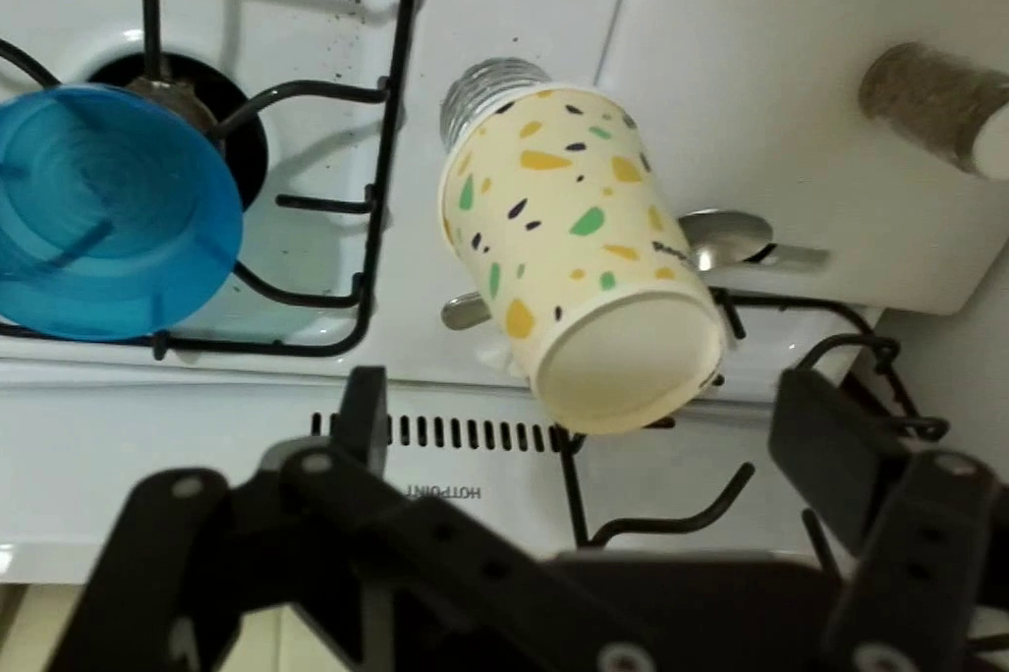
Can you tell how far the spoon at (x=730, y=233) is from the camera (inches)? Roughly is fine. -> ~16 inches
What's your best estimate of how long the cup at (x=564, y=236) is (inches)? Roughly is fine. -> ~5 inches
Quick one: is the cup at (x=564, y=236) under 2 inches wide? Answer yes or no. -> No
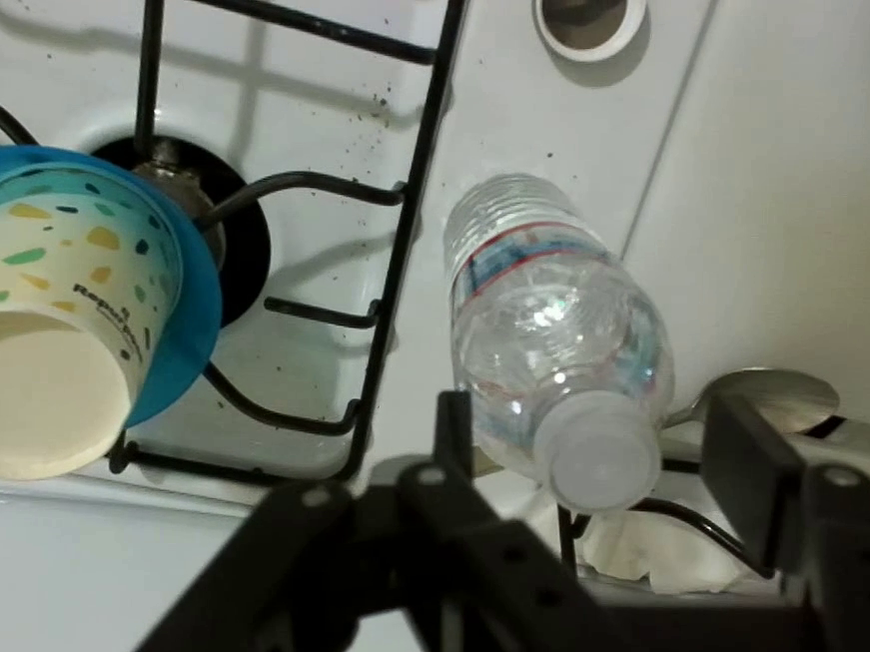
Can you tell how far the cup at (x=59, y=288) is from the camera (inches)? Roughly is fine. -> ~9 inches
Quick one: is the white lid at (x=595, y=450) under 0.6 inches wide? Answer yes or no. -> No
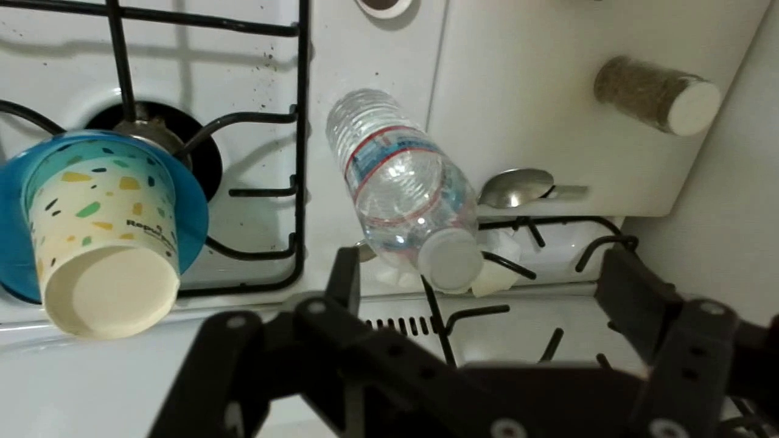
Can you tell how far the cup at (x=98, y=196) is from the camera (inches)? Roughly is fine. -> ~9 inches
